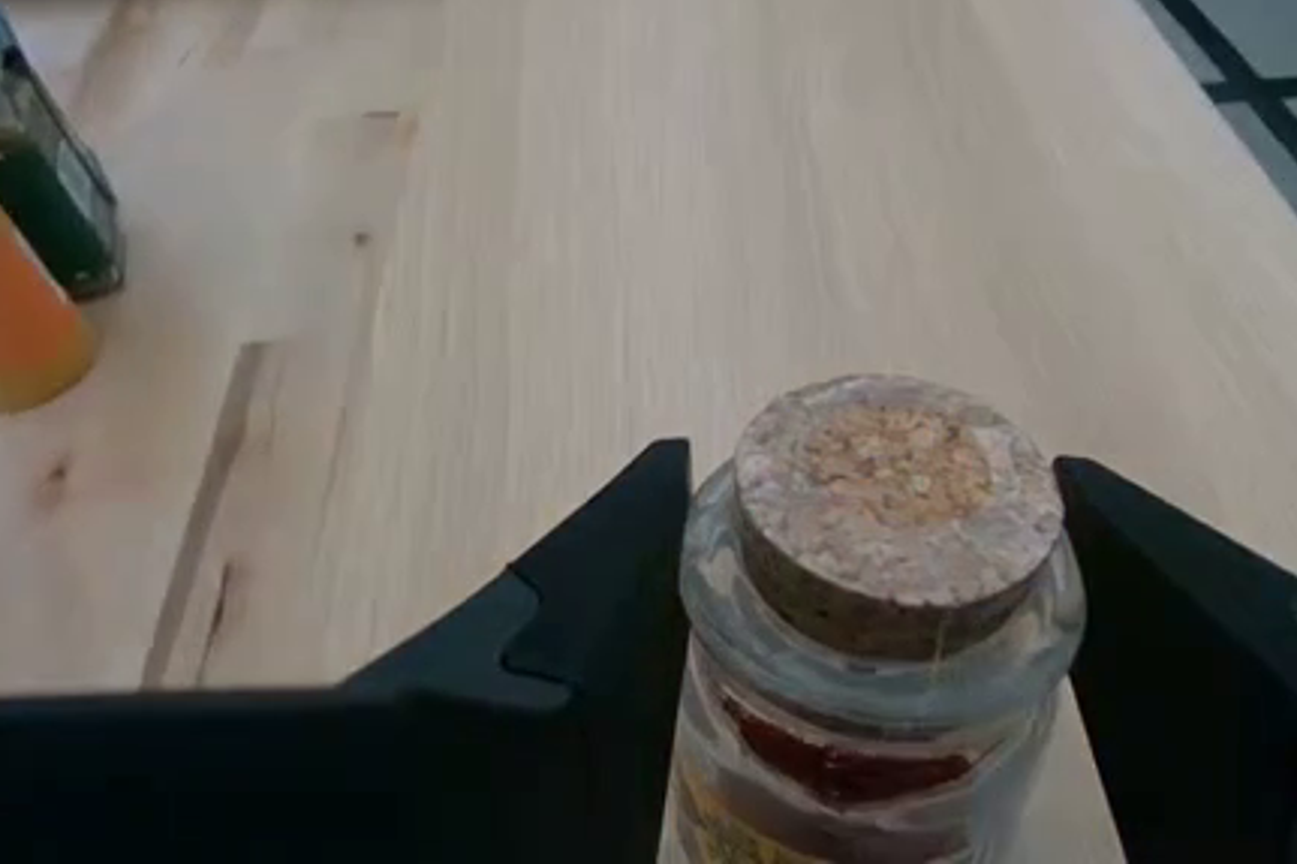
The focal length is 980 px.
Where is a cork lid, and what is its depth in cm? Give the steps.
Pixel: (895, 486)
Edges: (738, 517), (1060, 517)
Span in the image = 1060 - 738 = 322 px
Physical span ≈ 2.8 cm
Depth = focal length * physical span / span in the image = 980 * 2.8 / 322 = 8.5 cm
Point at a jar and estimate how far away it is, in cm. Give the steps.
Pixel: (871, 699)
Edges: (691, 615), (1079, 632)
Span in the image = sqrt((1079 - 691)^2 + (632 - 615)^2) = 388 px
Physical span ≈ 3.4 cm
Depth = focal length * physical span / span in the image = 980 * 3.4 / 388 = 8.6 cm
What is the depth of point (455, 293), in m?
0.20
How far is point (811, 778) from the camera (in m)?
0.09
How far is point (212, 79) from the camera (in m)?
0.52
